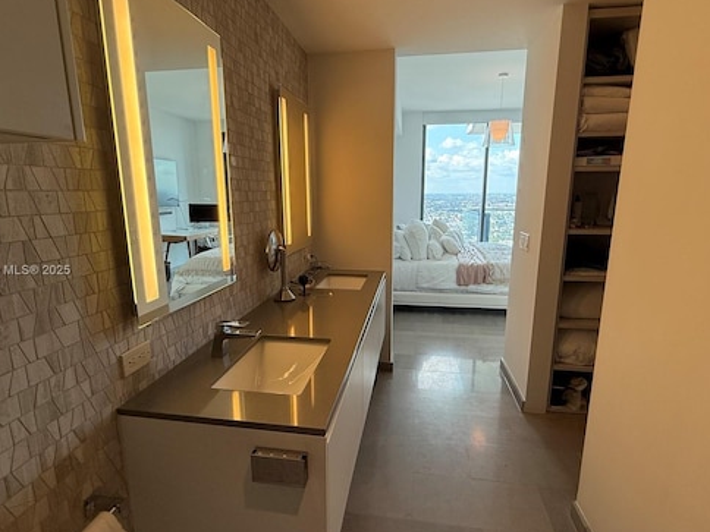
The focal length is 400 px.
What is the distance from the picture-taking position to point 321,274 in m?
3.13

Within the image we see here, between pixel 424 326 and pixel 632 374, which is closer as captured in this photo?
pixel 632 374

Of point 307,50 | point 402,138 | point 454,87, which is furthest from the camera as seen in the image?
point 402,138

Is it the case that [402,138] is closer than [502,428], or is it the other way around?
[502,428]

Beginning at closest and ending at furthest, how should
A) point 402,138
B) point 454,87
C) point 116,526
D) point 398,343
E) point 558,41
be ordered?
point 116,526 → point 558,41 → point 398,343 → point 454,87 → point 402,138

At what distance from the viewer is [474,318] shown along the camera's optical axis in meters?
4.83

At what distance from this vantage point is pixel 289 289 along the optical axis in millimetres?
2515

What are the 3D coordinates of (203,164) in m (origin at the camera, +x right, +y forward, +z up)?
(-0.58, 1.52, 0.39)

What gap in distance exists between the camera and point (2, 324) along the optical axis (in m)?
0.82

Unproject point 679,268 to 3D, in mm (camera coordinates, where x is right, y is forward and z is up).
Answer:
(991, 1223, -10)

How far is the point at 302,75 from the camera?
2985 mm

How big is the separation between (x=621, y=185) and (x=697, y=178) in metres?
0.45

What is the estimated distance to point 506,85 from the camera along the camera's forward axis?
5.16 meters

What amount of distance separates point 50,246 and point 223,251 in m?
0.78

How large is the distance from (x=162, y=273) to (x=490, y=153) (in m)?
6.74

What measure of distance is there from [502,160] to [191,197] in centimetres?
654

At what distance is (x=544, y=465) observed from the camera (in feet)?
7.49

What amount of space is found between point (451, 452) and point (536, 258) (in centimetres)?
136

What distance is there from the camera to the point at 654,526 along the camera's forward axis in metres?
1.29

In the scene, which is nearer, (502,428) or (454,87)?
(502,428)

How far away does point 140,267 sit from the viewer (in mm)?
1177

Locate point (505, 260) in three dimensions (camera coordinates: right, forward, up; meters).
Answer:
(1.91, 5.07, 0.07)

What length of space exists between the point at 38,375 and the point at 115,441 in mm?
366
